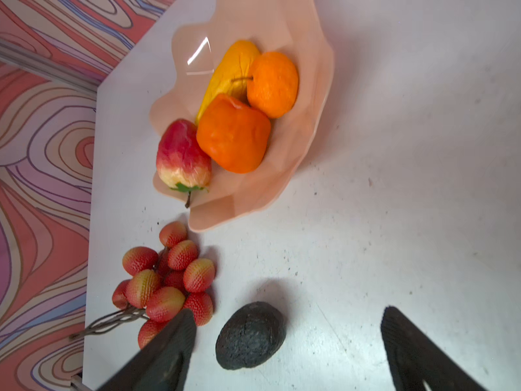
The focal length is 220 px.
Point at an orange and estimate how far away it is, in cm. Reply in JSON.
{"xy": [272, 86], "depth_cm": 21.1}
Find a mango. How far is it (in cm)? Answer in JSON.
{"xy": [231, 72], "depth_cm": 24.1}
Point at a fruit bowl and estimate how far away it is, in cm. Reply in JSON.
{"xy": [279, 25], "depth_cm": 22.9}
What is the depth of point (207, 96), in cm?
25.7
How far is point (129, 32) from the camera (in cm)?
52.3
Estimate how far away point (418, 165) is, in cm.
17.9
